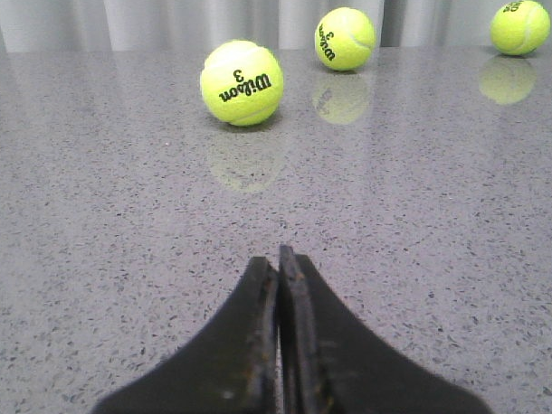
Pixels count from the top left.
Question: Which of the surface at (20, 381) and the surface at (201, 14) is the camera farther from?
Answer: The surface at (201, 14)

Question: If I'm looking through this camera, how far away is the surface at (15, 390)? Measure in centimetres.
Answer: Approximately 16.4 centimeters

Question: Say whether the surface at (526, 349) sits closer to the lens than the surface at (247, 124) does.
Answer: Yes

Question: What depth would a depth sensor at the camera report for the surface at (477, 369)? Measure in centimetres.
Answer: Approximately 16.9 centimeters

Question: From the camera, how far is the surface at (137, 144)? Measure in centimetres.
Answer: Approximately 34.4 centimeters

